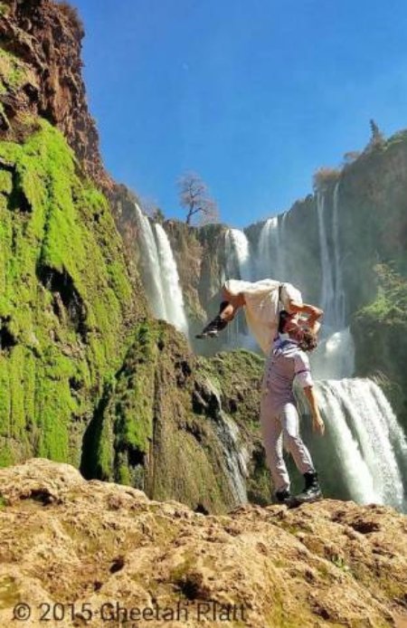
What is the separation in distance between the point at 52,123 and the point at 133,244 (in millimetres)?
16623

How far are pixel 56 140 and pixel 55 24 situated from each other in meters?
18.1

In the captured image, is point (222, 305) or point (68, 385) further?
point (68, 385)

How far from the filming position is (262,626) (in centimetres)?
228

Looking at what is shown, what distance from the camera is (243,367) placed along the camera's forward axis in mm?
28094

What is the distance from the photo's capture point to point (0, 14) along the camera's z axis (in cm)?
2138

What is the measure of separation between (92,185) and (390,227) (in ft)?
100.0

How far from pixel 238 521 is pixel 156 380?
14.8 metres

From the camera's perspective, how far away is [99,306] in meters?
18.7

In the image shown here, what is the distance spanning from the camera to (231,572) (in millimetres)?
2506

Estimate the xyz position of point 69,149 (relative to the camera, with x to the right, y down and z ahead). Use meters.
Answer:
(-4.96, -6.06, 21.89)

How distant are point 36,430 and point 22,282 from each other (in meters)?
3.98

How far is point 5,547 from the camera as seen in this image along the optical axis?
8.89 ft

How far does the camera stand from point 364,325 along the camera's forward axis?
39000 mm

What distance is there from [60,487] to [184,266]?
143 feet

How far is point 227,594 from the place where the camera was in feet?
7.86

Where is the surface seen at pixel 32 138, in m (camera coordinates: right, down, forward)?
(-5.61, -5.72, 19.39)

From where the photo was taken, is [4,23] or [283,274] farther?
[283,274]

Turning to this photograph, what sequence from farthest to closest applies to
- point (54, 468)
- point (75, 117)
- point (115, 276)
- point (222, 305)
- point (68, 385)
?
point (75, 117) → point (115, 276) → point (68, 385) → point (222, 305) → point (54, 468)

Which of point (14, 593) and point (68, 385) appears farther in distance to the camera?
point (68, 385)

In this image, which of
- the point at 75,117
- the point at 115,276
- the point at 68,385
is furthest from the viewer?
the point at 75,117

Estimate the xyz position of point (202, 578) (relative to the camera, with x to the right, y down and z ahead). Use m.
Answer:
(-0.01, 1.09, 2.45)

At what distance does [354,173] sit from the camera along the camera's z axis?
50.0 metres
